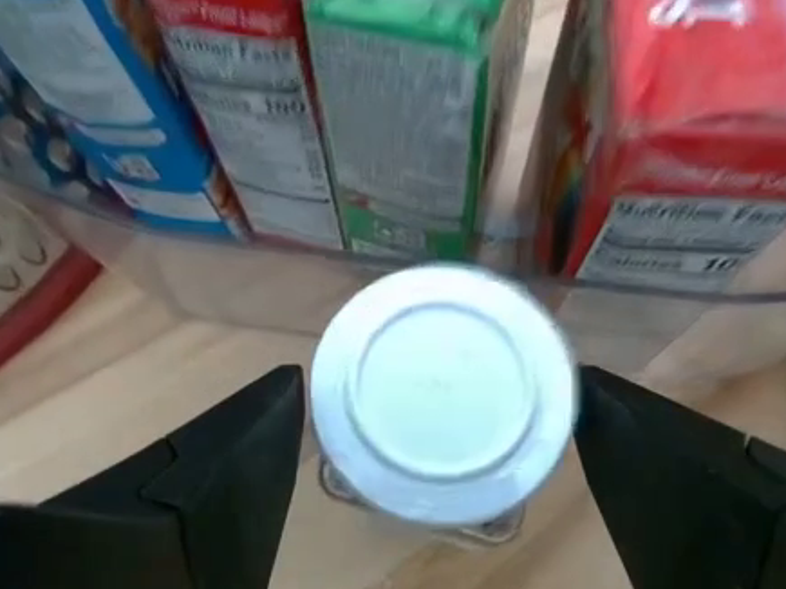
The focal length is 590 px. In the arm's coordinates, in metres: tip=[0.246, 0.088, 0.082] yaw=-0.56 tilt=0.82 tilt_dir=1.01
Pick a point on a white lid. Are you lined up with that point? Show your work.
White lid: at (445, 398)
Where the gripper would land if it went straight down: (441, 396)
Error right in the image ≈ -0.001 m
Error up in the image ≈ -0.004 m
Image right, in the arm's axes = (cos(yaw), sin(yaw)) = (cos(-0.56), sin(-0.56)) = (0.847, -0.531)
Image up, in the arm's axes = (-sin(yaw), cos(yaw)) = (0.531, 0.847)
Move = error right * image right + error up * image up = -0.001 * (0.847, -0.531) + (-0.004) * (0.531, 0.847) = (-0.003, -0.003) m
Goal = tip + move = (0.246, 0.088) + (-0.003, -0.003) = (0.243, 0.085) m
Length of the move = sqrt((-0.003)^2 + (-0.003)^2) = 0.004 m
Lined up (within 0.02 m)? 0.004 < 0.02, so yes
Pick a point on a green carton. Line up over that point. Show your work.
Green carton: at (416, 26)
Where the gripper would land if it went straight down: (441, 396)
Error right in the image ≈ -0.004 m
Error up in the image ≈ 0.063 m
Image right, in the arm's axes = (cos(yaw), sin(yaw)) = (cos(-0.56), sin(-0.56)) = (0.847, -0.531)
Image up, in the arm's axes = (-sin(yaw), cos(yaw)) = (0.531, 0.847)
Move = error right * image right + error up * image up = -0.004 * (0.847, -0.531) + 0.063 * (0.531, 0.847) = (0.030, 0.055) m
Goal = tip + move = (0.246, 0.088) + (0.030, 0.055) = (0.276, 0.143) m
Length of the move = sqrt(0.030^2 + 0.055^2) = 0.063 m
Lined up to begin with (within 0.02 m)? 0.063 >= 0.02, so no
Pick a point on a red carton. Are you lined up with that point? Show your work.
Red carton: at (738, 123)
Where the gripper would land if it went straight down: (441, 396)
Error right in the image ≈ 0.049 m
Error up in the image ≈ 0.037 m
Image right, in the arm's axes = (cos(yaw), sin(yaw)) = (cos(-0.56), sin(-0.56)) = (0.847, -0.531)
Image up, in the arm's axes = (-sin(yaw), cos(yaw)) = (0.531, 0.847)
Move = error right * image right + error up * image up = 0.049 * (0.847, -0.531) + 0.037 * (0.531, 0.847) = (0.061, 0.005) m
Goal = tip + move = (0.246, 0.088) + (0.061, 0.005) = (0.307, 0.093) m
Length of the move = sqrt(0.061^2 + 0.005^2) = 0.061 m
Lined up (within 0.02 m)? 0.061 >= 0.02, so no
